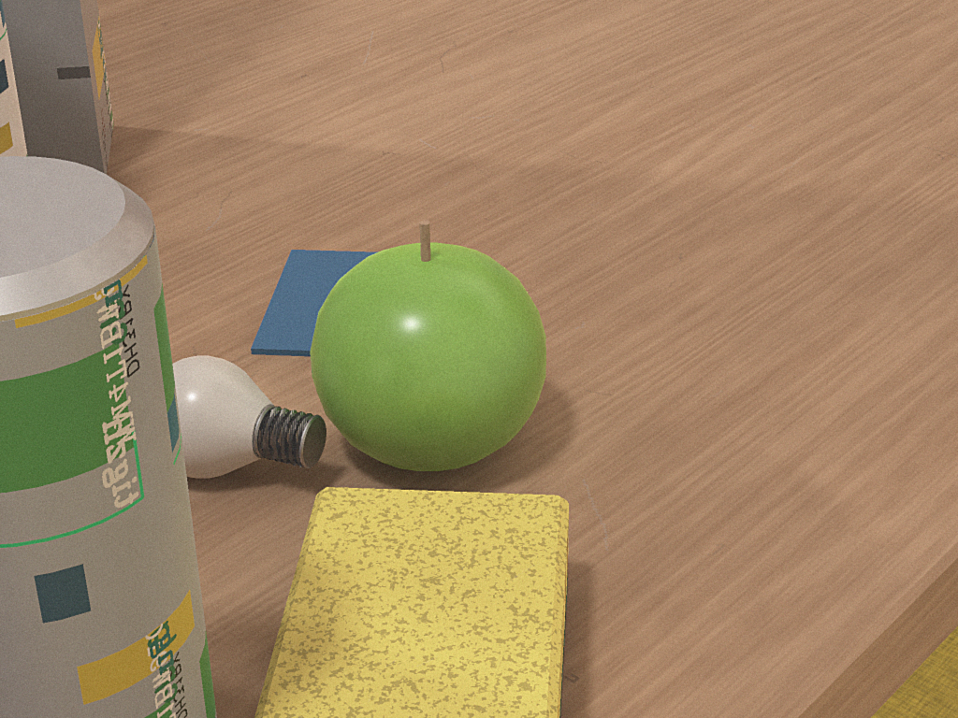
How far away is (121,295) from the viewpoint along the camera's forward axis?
25.4 centimetres

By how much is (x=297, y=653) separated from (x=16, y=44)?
30.3 centimetres

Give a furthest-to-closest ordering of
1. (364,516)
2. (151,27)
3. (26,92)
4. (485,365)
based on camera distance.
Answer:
(151,27)
(26,92)
(485,365)
(364,516)

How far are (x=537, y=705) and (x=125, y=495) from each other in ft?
0.315

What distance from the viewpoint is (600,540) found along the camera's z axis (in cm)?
40.7

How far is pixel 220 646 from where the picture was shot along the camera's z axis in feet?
1.232

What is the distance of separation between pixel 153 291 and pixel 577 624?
155mm

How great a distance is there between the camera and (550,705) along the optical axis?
32.0cm

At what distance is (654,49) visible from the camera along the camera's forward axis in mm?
695

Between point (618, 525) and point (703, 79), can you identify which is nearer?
point (618, 525)

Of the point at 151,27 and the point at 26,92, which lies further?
the point at 151,27

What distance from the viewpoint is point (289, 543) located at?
408 mm

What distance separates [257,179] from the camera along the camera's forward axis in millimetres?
589

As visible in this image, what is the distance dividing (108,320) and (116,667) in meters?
0.064

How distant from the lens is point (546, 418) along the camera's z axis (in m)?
0.454

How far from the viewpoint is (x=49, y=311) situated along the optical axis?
0.802 ft

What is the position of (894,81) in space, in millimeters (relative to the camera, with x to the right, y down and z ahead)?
(165, -110, 661)

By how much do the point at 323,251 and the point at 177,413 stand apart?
0.846 ft

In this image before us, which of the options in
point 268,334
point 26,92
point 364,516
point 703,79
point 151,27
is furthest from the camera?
point 151,27

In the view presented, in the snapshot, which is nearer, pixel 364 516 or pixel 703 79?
pixel 364 516

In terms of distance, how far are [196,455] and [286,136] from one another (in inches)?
9.14

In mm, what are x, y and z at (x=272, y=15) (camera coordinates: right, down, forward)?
(-91, -152, 737)

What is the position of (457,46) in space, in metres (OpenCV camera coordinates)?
(-0.009, -0.131, 0.701)
